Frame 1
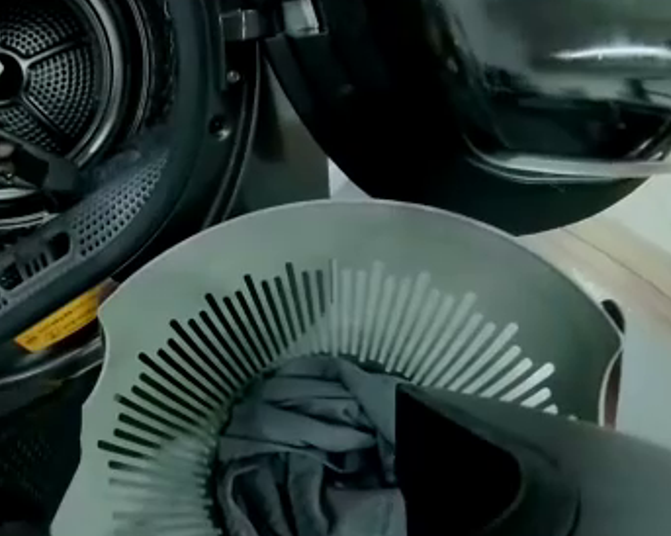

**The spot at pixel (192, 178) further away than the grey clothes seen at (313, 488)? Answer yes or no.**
no

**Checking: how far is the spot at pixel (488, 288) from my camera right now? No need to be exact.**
231 mm or so.

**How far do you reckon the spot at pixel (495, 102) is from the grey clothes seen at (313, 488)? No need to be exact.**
I'd say 324 mm.

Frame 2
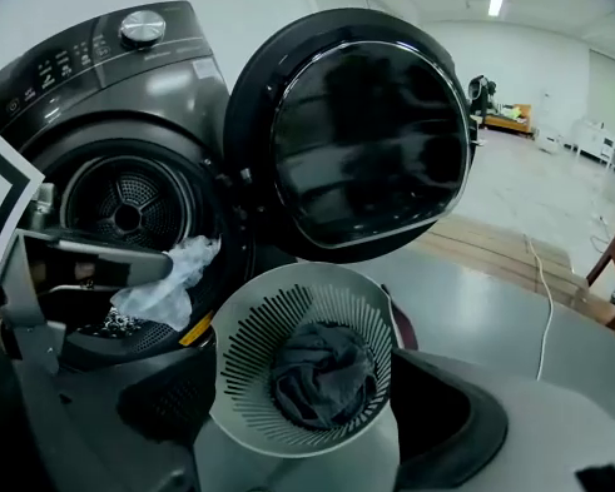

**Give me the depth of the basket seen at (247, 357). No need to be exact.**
I'd say 400 mm.

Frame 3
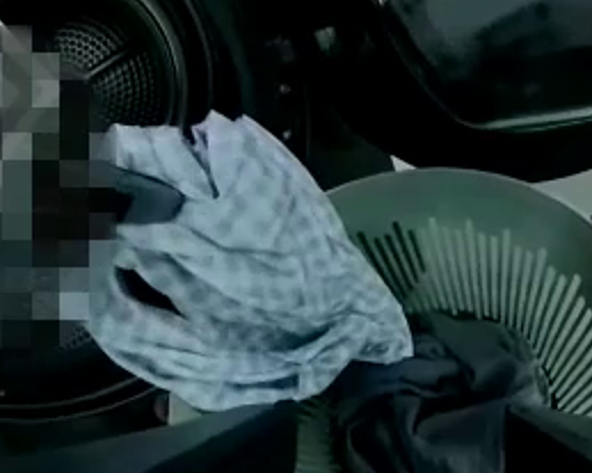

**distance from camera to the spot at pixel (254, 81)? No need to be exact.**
Estimated at 307 mm.

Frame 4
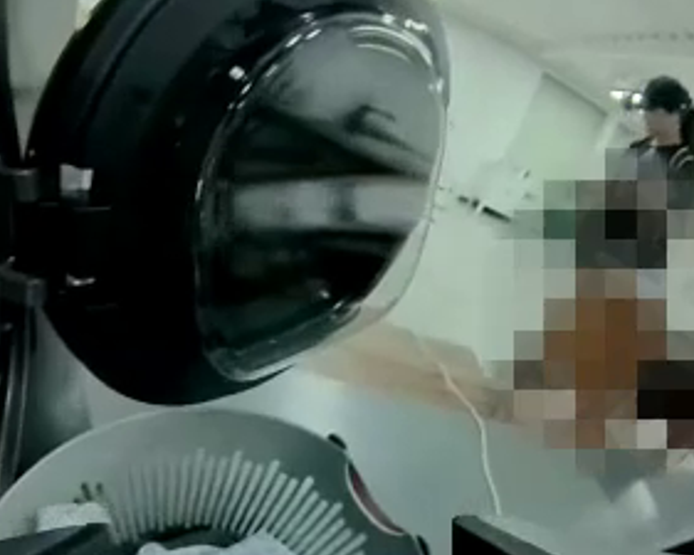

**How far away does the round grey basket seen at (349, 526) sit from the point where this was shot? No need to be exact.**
Depth: 326 mm.

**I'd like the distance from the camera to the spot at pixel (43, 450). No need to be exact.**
About 229 mm from the camera.

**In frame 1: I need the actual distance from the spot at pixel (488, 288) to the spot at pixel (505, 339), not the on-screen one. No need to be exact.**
The distance is about 45 mm.

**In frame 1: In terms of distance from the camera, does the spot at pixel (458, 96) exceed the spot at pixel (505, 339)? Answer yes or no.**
no

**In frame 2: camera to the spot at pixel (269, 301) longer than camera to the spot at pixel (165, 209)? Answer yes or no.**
no

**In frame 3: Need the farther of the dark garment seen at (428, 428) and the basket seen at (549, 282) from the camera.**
The farther one is the dark garment.

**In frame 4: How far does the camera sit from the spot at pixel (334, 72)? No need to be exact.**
Close to 244 mm.

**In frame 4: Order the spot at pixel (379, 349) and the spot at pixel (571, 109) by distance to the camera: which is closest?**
The spot at pixel (379, 349) is in front.

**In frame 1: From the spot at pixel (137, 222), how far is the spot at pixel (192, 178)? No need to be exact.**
roughly 57 mm

